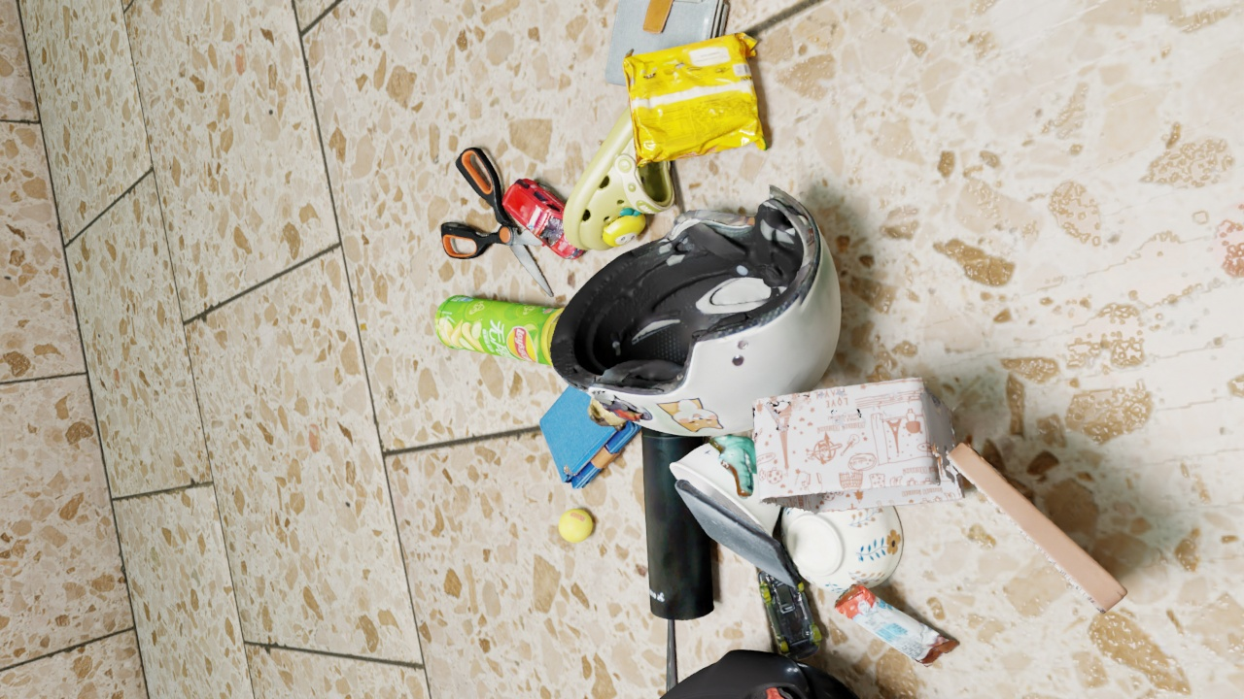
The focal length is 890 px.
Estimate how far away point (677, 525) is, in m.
0.907
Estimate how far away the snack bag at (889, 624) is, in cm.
78.0
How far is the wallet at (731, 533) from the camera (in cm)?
83.9
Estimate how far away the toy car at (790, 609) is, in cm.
86.4
